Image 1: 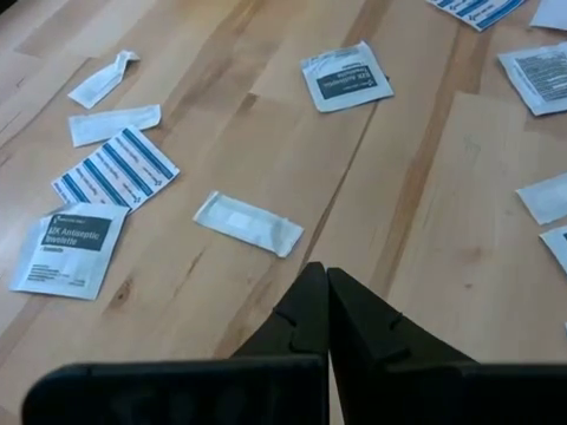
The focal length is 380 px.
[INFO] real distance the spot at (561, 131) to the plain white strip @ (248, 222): 189 mm
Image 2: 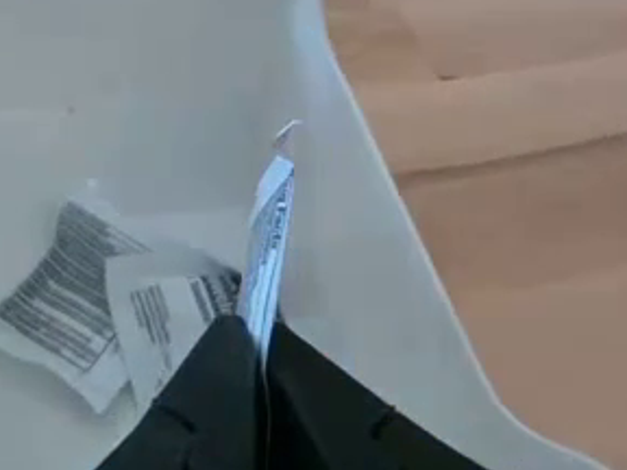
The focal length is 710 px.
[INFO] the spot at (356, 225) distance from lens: 179 mm
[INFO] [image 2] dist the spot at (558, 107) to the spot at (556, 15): 55 mm
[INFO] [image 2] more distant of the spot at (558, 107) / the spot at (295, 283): the spot at (558, 107)
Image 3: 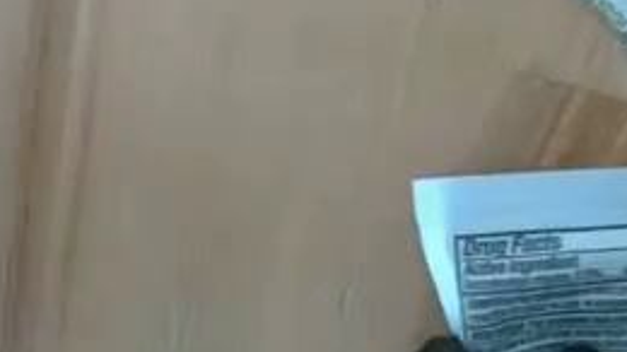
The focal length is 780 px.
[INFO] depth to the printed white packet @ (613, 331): 102 mm
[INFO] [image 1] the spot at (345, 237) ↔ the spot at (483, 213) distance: 74 mm
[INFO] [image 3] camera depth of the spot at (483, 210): 101 mm
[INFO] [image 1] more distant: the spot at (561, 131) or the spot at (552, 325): the spot at (561, 131)
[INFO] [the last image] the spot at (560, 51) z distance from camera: 95 mm
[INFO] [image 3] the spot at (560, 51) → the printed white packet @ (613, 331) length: 39 mm
